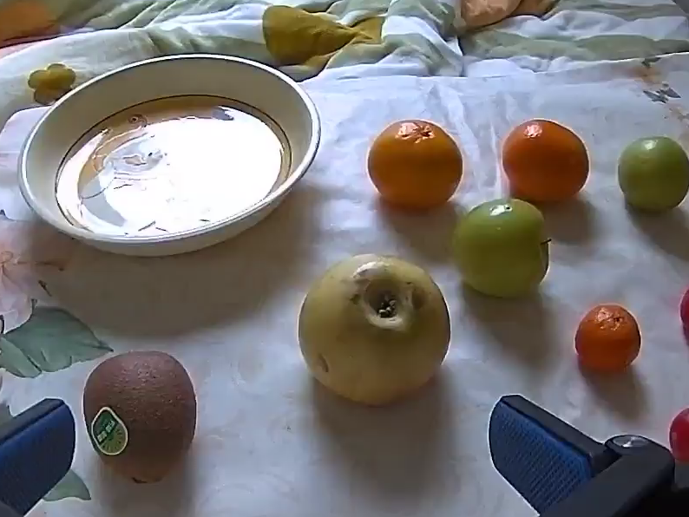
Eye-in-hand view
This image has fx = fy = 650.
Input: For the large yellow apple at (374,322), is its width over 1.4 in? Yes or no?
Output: yes
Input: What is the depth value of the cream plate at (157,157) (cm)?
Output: 43.3 cm
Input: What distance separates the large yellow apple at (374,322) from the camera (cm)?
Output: 27.6 cm
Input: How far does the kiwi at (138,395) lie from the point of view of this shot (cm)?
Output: 27.1 cm
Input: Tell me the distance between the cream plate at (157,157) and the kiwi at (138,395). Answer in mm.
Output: 208 mm
